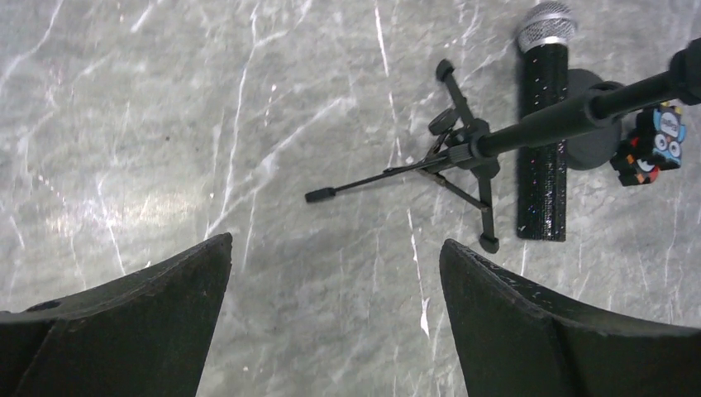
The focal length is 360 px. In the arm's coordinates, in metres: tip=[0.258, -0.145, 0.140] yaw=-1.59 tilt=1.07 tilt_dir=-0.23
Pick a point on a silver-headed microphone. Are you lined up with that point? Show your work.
Silver-headed microphone: at (548, 25)
Where the gripper would land if lowered straight down: (280, 246)
Gap right in the picture ≈ 0.229 m
Gap up in the picture ≈ 0.207 m
Picture right, in the arm's axes = (cos(yaw), sin(yaw)) = (cos(-1.59), sin(-1.59)) = (-0.019, -1.000)
Picture up, in the arm's axes = (-sin(yaw), cos(yaw)) = (1.000, -0.019)
Move = gap right * picture right + gap up * picture up = 0.229 * (-0.019, -1.000) + 0.207 * (1.000, -0.019) = (0.203, -0.233) m
New position = tip + move = (0.258, -0.145) + (0.203, -0.233) = (0.461, -0.378) m
Length of the move = sqrt(0.203^2 + (-0.233)^2) = 0.309 m
Lined up (within 0.02 m)? 0.309 >= 0.02, so no
